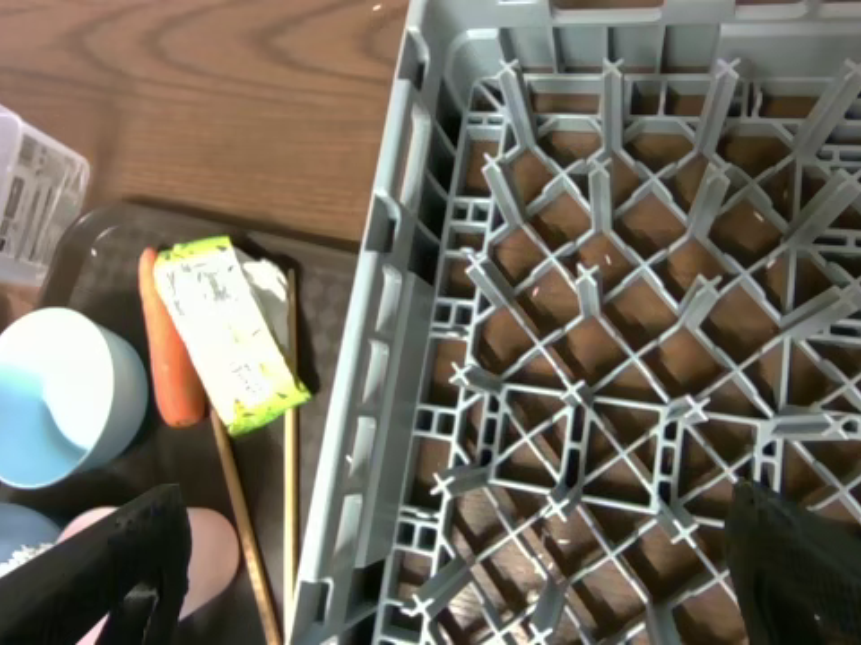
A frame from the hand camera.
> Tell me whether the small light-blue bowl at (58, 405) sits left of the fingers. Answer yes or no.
yes
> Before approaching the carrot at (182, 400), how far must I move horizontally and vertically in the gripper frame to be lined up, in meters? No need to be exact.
Move the gripper 0.18 m left and 0.13 m down.
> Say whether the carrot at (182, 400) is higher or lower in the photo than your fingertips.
In the photo, the carrot at (182, 400) appears higher than the fingertips.
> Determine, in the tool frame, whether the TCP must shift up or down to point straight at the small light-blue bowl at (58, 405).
Move the gripper down.
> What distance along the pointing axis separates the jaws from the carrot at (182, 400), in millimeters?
251 mm along the approach axis.
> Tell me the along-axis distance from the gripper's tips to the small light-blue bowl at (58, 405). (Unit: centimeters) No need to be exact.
About 27 cm.
